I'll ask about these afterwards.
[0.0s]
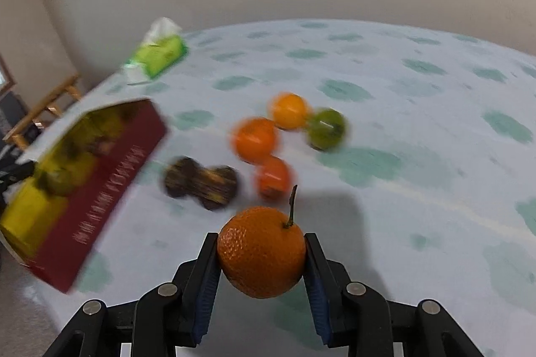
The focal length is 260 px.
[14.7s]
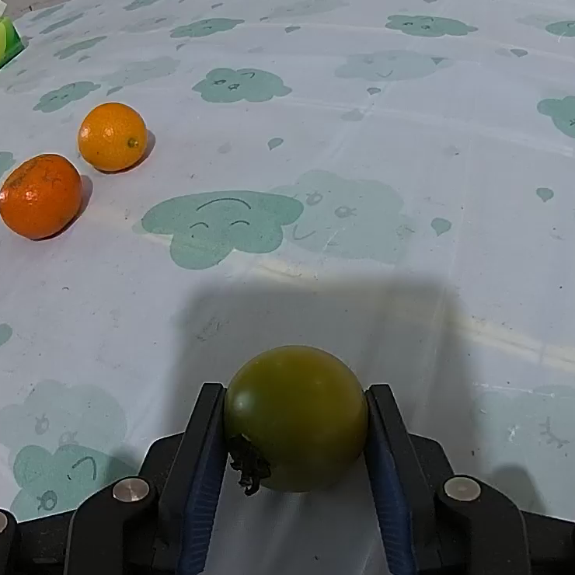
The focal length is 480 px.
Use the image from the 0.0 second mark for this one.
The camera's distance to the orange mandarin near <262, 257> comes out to 10 cm.
